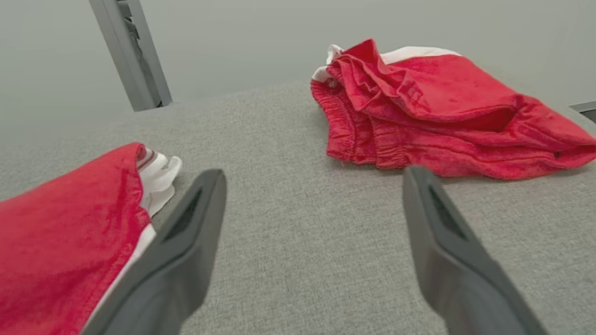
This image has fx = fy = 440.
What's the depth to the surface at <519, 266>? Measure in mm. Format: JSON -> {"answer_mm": 221}
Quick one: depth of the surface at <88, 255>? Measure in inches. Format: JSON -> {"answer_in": 8.9}
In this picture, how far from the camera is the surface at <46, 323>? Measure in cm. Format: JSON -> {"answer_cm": 21.4}
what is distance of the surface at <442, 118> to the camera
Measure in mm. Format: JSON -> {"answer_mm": 265}
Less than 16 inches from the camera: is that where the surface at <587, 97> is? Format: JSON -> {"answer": false}
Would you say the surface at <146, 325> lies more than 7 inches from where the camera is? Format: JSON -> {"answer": false}
